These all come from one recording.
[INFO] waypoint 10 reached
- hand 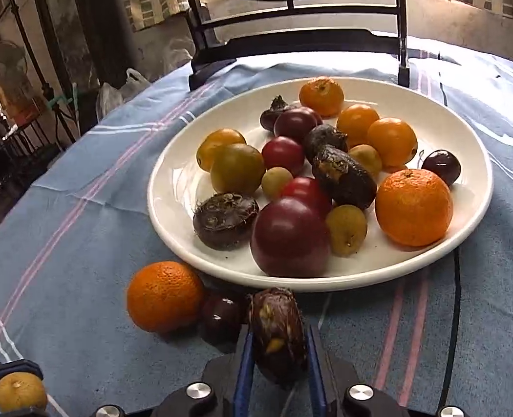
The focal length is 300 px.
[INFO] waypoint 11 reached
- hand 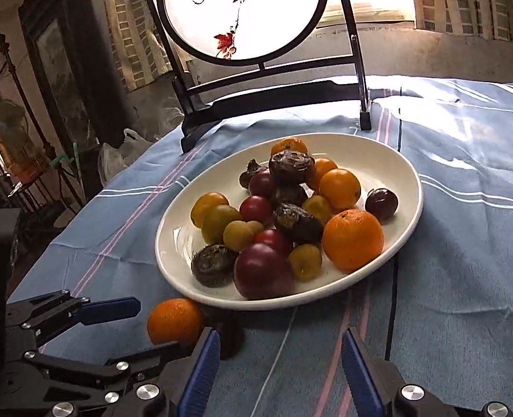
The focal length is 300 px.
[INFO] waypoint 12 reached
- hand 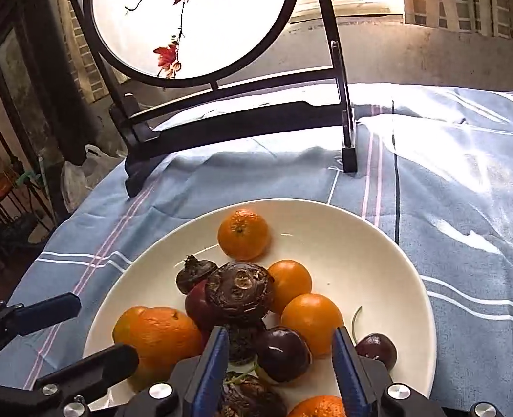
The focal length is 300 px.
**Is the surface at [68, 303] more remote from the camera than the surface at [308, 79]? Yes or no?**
No

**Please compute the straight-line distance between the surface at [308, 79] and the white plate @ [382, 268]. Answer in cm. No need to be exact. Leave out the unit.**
27

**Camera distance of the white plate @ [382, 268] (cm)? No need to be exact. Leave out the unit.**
19

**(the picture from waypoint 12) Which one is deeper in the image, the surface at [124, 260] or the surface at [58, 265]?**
surface at [58, 265]

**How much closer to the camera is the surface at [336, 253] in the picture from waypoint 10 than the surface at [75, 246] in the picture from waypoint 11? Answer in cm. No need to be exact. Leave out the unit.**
25

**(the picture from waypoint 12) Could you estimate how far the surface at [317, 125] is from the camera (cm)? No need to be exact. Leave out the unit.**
39

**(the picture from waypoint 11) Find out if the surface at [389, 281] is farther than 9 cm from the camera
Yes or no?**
Yes

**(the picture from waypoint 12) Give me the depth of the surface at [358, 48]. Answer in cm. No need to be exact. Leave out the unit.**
89

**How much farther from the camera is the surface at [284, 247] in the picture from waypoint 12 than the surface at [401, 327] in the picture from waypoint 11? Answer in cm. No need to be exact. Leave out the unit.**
8

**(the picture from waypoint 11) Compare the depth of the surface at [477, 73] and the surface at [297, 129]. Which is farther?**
surface at [477, 73]

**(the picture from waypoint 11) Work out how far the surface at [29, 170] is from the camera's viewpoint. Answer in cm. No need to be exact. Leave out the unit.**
221

